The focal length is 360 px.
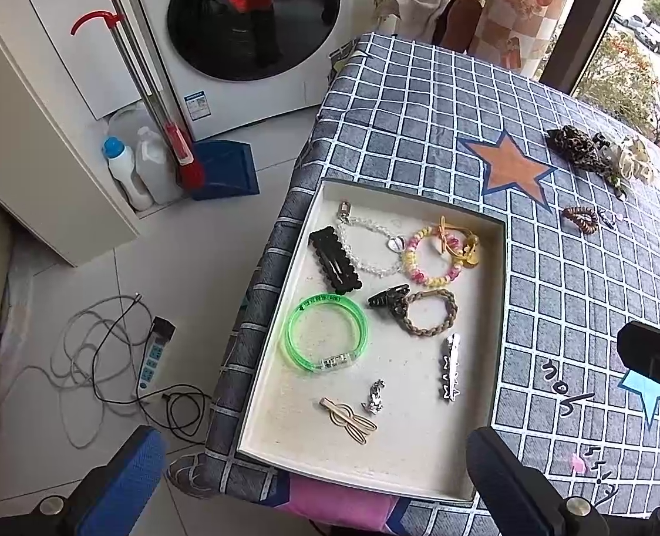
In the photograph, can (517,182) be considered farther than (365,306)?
Yes

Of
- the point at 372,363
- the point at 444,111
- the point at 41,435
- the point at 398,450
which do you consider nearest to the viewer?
the point at 398,450

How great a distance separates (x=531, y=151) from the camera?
484 mm

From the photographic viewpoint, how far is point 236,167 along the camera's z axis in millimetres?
1109

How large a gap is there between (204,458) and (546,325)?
1.282 ft

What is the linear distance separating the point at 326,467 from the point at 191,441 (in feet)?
2.21

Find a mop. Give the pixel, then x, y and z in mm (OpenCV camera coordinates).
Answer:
(148, 83), at (-457, -502, 772)

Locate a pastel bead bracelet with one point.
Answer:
[433,262]

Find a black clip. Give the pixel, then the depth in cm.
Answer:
(336, 259), 38.0 cm

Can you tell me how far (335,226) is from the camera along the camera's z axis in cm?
40.6

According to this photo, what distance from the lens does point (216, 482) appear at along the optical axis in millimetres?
282

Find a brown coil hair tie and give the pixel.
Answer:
(582, 216)

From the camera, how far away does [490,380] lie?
0.999ft

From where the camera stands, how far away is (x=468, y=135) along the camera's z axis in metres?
0.48

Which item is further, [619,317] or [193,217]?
[193,217]

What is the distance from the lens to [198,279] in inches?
39.59

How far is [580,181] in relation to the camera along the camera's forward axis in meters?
0.47

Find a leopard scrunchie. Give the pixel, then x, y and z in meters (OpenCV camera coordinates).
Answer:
(576,145), at (0.387, -0.210, 0.456)

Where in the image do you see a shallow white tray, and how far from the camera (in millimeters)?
(491, 335), 332 millimeters

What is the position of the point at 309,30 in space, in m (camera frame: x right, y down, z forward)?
(-0.053, -0.753, 0.960)

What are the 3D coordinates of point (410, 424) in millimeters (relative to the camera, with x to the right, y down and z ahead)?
(76, 142, 308)

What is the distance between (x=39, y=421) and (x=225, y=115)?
1.19m

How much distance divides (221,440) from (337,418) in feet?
0.37
